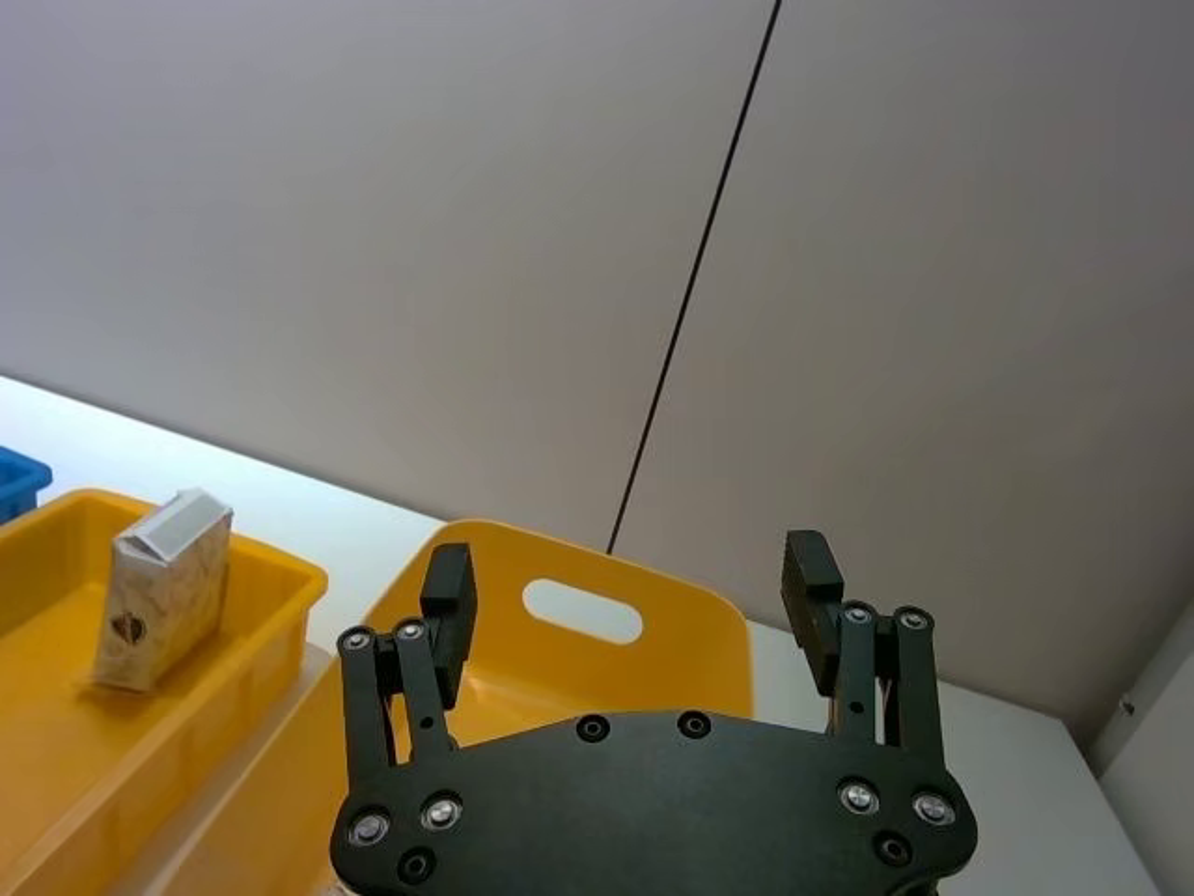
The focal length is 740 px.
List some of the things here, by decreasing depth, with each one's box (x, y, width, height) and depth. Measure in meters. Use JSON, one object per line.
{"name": "blue plastic bin", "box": [0, 446, 52, 79], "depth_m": 0.471}
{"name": "beige carton", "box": [93, 489, 138, 202], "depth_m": 0.395}
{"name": "yellow plastic bin", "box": [0, 491, 326, 405], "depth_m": 0.376}
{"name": "yellow plastic tray", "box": [164, 521, 588, 375], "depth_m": 0.303}

